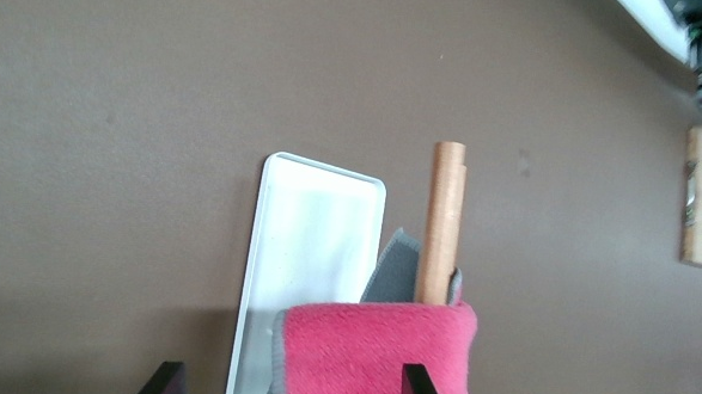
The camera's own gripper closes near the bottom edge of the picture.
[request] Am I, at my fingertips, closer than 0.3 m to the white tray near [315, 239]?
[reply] yes
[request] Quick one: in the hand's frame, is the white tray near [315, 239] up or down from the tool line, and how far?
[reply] 0.023 m up
